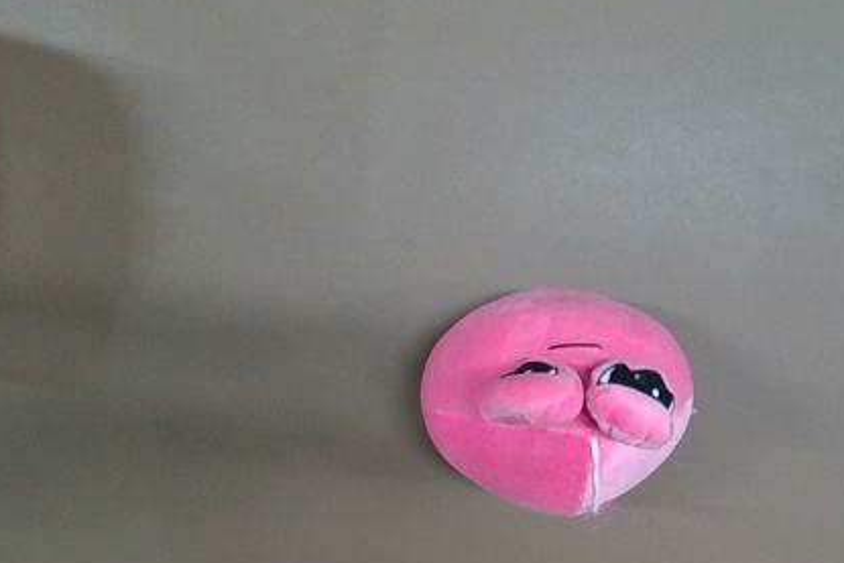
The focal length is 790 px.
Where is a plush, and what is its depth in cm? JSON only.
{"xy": [556, 389], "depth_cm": 43.4}
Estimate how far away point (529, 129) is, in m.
0.585
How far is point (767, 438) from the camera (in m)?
0.638
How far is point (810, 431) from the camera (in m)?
0.637
